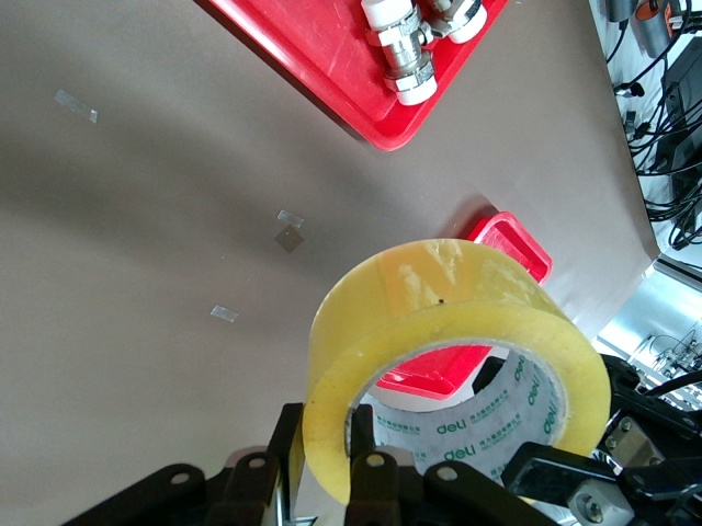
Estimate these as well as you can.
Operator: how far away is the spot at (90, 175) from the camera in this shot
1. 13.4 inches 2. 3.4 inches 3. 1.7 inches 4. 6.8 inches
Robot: 1
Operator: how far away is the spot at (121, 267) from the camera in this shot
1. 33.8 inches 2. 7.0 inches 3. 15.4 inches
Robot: 3
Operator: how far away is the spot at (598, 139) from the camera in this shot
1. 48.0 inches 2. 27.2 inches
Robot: 2
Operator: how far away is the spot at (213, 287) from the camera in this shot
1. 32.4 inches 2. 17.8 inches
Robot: 2
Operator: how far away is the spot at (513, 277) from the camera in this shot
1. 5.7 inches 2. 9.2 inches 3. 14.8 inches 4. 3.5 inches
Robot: 1
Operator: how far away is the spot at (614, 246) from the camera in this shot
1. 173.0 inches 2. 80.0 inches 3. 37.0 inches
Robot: 3
